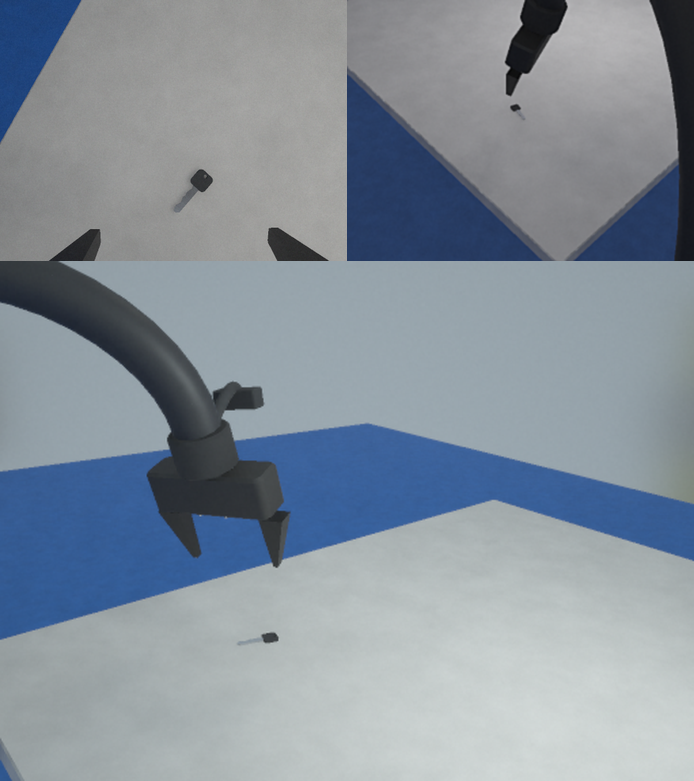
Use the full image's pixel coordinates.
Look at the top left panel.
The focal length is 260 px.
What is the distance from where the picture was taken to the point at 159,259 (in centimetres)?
26.9

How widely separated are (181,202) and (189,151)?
0.053 metres

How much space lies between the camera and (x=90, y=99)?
0.896 feet

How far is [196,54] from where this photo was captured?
0.946 feet

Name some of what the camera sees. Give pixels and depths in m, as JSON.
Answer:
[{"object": "key", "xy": [197, 186], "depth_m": 0.276}]

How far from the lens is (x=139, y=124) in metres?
0.277

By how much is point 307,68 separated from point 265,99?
6.4cm

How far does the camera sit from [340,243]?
0.956 feet

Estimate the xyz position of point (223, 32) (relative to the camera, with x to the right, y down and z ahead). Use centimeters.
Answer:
(5.5, -11.0, 29.4)

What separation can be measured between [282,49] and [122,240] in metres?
0.272

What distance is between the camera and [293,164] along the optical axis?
0.957 ft

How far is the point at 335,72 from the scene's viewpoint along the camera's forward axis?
1.001ft

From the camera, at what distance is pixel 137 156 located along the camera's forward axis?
274mm

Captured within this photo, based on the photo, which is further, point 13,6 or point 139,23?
point 13,6

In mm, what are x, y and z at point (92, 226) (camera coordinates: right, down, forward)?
(-81, 96, 265)

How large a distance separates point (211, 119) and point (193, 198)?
86mm
